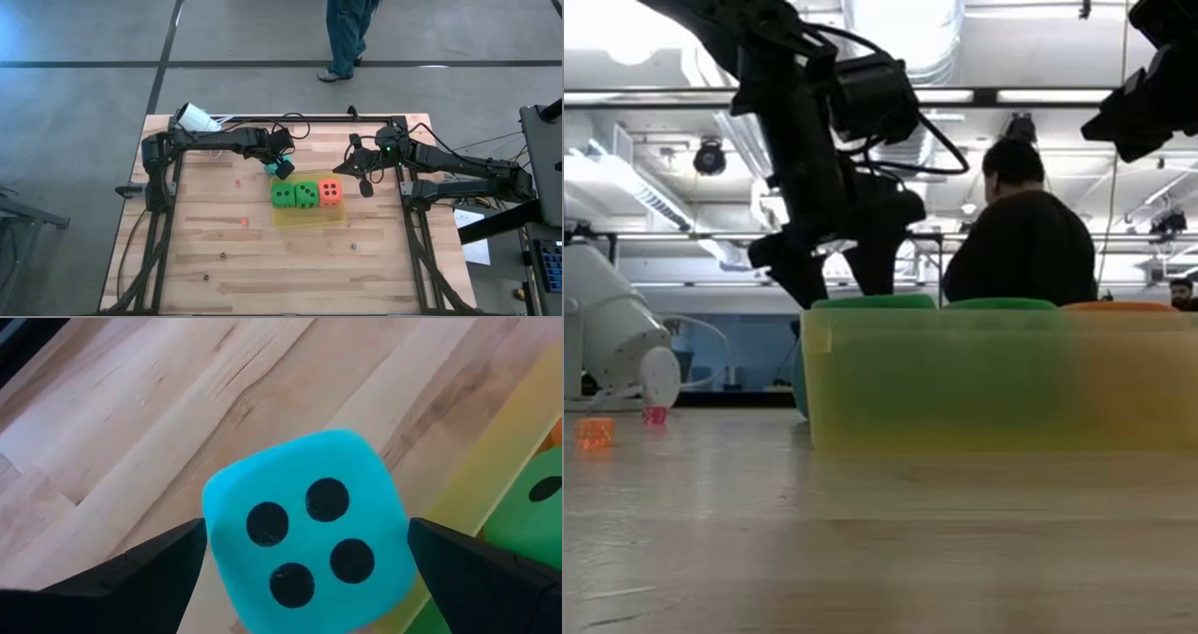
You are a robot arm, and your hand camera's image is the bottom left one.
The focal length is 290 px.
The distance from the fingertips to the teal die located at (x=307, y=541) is 0.2 inches.
